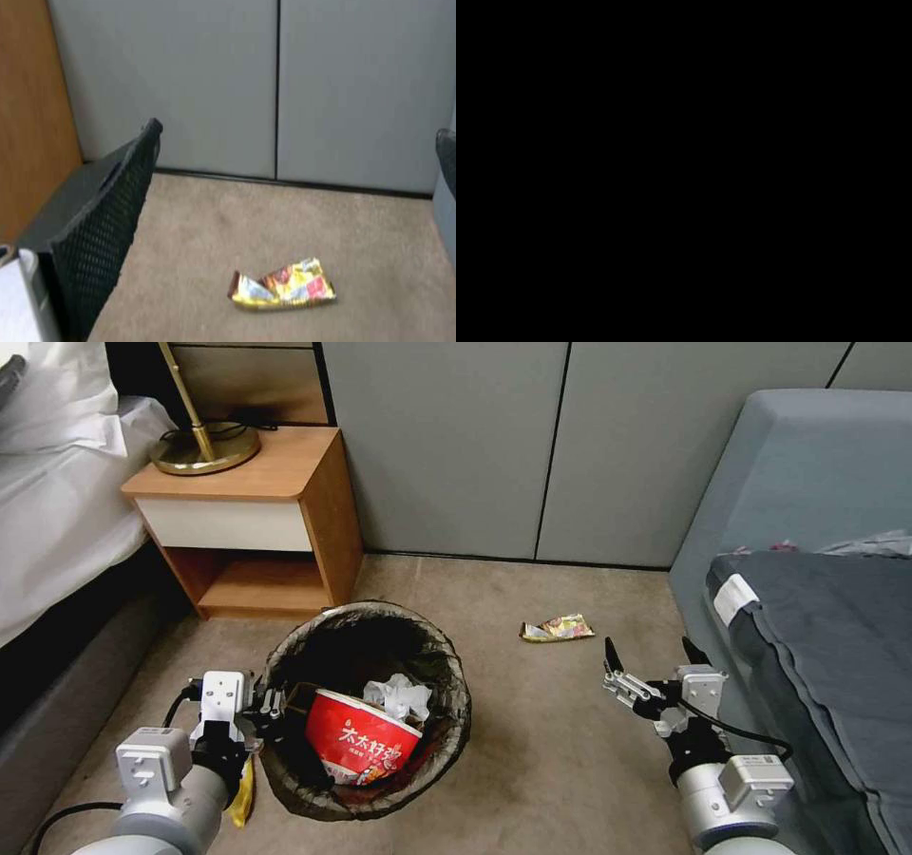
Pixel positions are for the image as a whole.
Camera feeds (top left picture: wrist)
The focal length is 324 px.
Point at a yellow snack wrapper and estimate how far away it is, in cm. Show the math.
Pixel: (283, 286)
Edge pixels: (229, 296), (327, 279)
Span in pixels = sqrt((327 - 229)**2 + (296 - 279)**2) = 99 px
Real span ~ 18.8 cm
Distance from the camera = focal length * real span / span in pixels = 324 * 18.8 / 99 = 61.5 cm
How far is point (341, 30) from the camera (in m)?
0.71
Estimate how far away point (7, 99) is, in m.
0.67
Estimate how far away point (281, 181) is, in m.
0.88
